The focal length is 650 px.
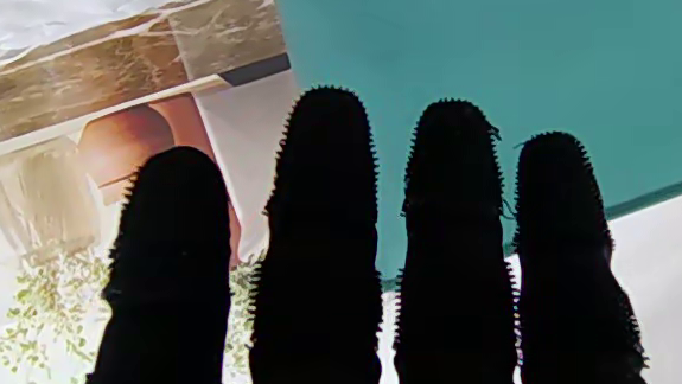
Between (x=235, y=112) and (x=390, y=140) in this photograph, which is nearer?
(x=390, y=140)

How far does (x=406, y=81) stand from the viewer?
0.252m

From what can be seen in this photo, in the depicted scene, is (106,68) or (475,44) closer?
(475,44)

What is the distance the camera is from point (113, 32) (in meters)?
0.347

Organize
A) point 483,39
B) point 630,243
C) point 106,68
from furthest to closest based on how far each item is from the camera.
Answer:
point 630,243
point 106,68
point 483,39

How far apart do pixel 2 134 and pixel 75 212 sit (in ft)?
0.364

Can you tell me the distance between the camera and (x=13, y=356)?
2.089 feet

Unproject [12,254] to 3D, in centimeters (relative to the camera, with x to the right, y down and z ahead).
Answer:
(-28.1, 5.3, 63.0)

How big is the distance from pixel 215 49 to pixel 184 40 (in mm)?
46

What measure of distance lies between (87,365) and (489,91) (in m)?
0.496

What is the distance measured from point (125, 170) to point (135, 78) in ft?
0.515

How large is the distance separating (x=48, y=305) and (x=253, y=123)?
24.0 centimetres

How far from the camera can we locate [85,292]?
624 millimetres

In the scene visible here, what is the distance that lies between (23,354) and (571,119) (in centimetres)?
56.0

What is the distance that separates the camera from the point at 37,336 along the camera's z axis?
632 millimetres

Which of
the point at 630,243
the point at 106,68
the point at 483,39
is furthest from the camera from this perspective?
the point at 630,243

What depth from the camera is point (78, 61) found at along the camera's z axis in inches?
15.13

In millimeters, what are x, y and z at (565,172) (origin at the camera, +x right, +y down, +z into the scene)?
(39, -3, 107)

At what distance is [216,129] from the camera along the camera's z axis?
60.1 cm

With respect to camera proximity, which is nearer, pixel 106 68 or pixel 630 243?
pixel 106 68

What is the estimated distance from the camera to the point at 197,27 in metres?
0.382

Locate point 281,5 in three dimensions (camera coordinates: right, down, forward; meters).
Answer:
(-0.023, -0.079, 0.280)

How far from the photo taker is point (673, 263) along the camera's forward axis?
0.585m
